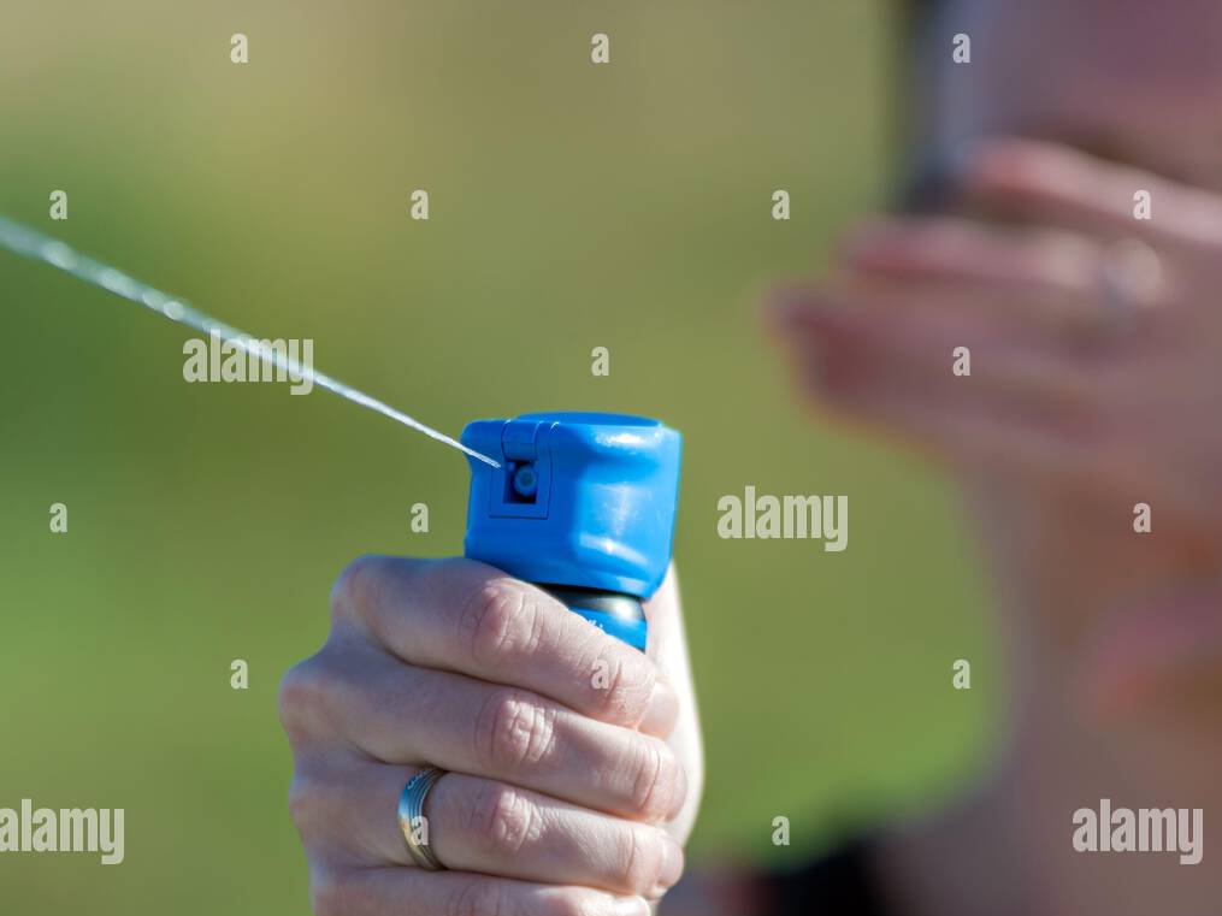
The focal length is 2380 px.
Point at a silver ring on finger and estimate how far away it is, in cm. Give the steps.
Location: (418, 817)
Edges: (418, 774), (420, 866)
Size in the image = √((420 − 418)² + (866 − 774)²) = 92 px
Physical size ≈ 2.0 cm
Depth = focal length × physical size ÷ size in the image = 2380 × 2.0 ÷ 92 = 51.7 cm
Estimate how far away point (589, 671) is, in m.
0.498
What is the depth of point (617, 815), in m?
0.511
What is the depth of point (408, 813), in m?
0.516
